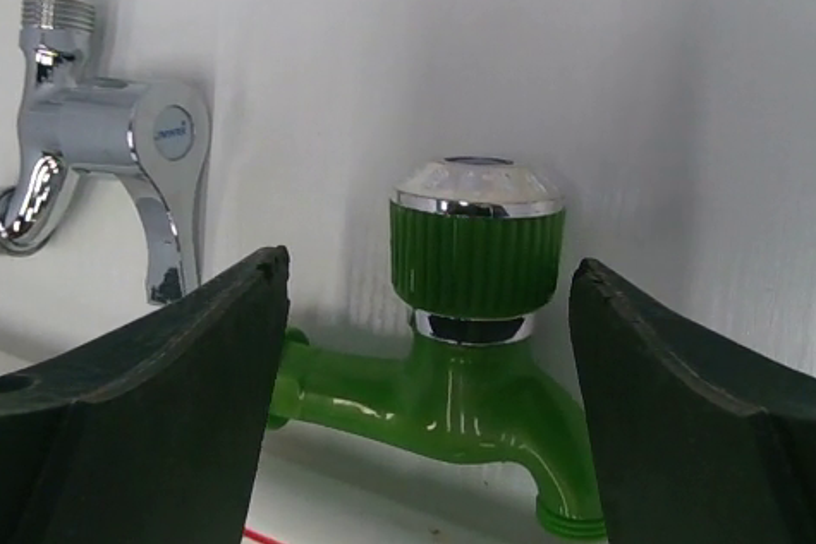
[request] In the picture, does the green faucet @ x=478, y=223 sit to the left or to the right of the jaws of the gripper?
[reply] right
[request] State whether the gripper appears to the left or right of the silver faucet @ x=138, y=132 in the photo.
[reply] right
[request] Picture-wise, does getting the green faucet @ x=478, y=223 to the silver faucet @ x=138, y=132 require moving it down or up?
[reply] up
